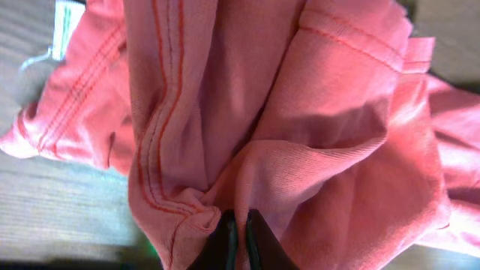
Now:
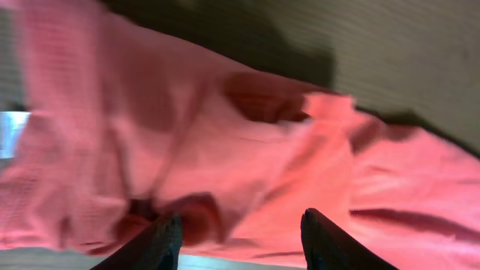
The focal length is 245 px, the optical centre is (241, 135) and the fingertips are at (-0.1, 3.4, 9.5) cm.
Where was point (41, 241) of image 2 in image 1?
[87, 156]
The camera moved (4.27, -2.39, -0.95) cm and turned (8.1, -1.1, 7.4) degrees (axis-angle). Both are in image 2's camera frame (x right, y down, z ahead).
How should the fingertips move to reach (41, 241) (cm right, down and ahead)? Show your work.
In image 1: (87, 156)
Lens distortion: small
Without the rotation = (87, 156) rotated by (-8.1, 1.1, -7.4) degrees = (96, 211)
Parallax in x = 96 - 41 = 55 px
Pixels from centre = 96 - 241 = -145 px
Depth = (focal length * move right - pixels from centre * move ahead) / parallax = (245 * 4.27 - (-145) * (-0.95)) / 55 = (1046.15 - 137.75) / 55 = 908.4 / 55 = 16.5 cm
Right of the camera ~ -13.7 cm
Down from the camera ~ 7.3 cm
Offset = (right, down, depth) - fingertips = (-13.7, 7.3, 16.5) - (-0.1, 3.4, 9.5) = (-13.6, 3.9, 7.0) cm
Between the fingers? no
